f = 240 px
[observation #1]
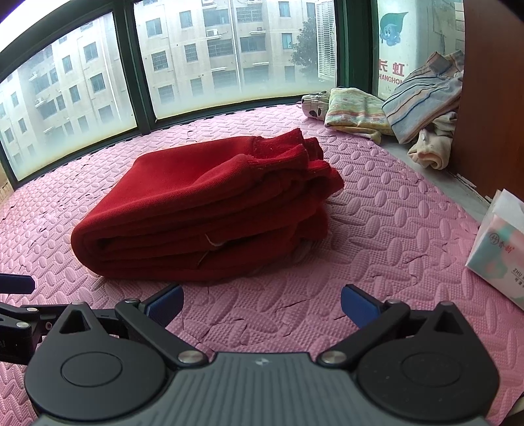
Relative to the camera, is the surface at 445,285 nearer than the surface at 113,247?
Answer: yes
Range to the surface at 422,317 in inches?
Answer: I'd say 2.8 inches.
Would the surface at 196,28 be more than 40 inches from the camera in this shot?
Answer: no
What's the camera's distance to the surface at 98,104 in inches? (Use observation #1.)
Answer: 20.1 inches, roughly.
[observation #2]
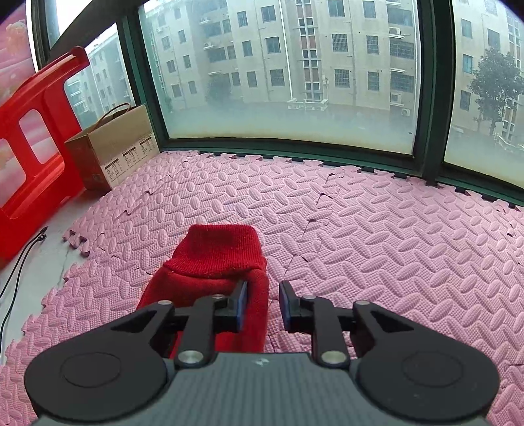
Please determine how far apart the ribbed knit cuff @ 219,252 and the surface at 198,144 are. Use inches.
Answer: Around 15.7 inches, point to point.
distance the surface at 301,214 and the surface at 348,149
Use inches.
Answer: I'd say 7.3 inches.
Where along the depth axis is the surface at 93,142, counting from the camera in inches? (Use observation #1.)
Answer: Maybe 22.6 inches.
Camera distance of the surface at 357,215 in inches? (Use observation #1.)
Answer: Depth: 9.1 inches.
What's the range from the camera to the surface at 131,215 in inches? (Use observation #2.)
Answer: Somewhere near 13.4 inches.
